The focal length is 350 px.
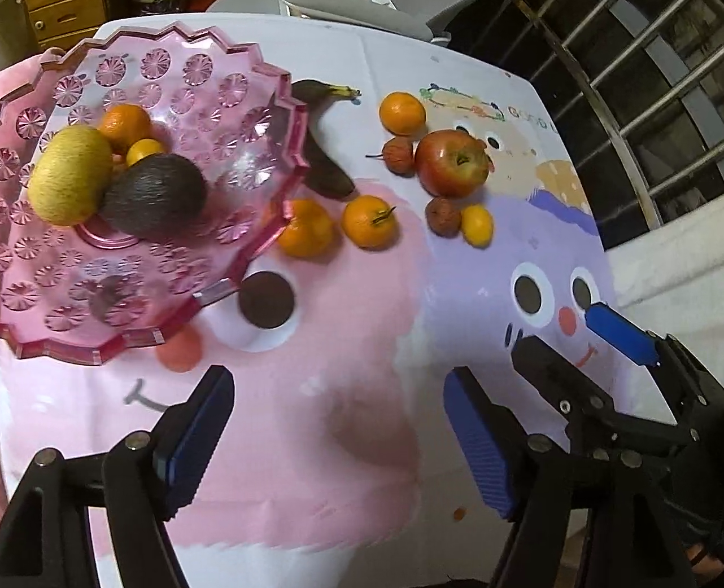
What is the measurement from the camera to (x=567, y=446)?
293 mm

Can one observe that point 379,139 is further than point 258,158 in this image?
Yes

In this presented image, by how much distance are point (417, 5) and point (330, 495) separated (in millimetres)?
755

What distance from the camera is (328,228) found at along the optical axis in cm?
23.9

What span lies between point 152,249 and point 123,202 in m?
0.045

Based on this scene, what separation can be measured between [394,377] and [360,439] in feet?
0.172

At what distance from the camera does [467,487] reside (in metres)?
0.251

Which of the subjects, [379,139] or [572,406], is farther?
[379,139]

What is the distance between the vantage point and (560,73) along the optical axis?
516mm

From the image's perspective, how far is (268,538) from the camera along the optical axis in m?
0.193

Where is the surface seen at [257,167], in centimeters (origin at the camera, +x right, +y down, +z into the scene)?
(-6.8, -8.4, 21.3)

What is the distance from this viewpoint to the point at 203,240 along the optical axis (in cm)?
20.6

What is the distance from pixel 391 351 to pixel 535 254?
204 mm

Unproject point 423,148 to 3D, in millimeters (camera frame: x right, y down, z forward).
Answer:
(55, -124, 277)

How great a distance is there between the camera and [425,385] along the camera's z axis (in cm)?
26.1

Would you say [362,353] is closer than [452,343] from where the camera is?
Yes

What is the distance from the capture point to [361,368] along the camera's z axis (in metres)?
0.248
